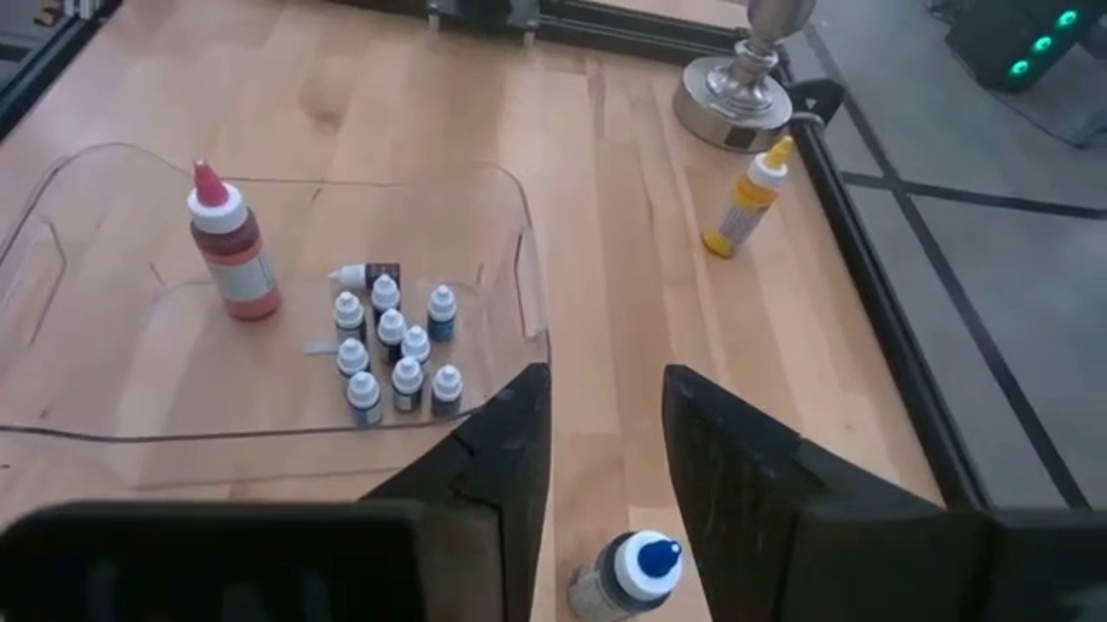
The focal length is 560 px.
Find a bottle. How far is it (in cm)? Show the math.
Location: (225, 227)
Endpoints: (202, 252), (256, 227)
Span in the image = sqrt((256 - 202)^2 + (252 - 227)^2) = 60 px
True span: about 3.3 cm
Depth = focal length * true span / span in the image = 560 * 3.3 / 60 = 30.8 cm
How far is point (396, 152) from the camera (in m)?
0.495
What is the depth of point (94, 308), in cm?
35.8
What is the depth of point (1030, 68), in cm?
283.0
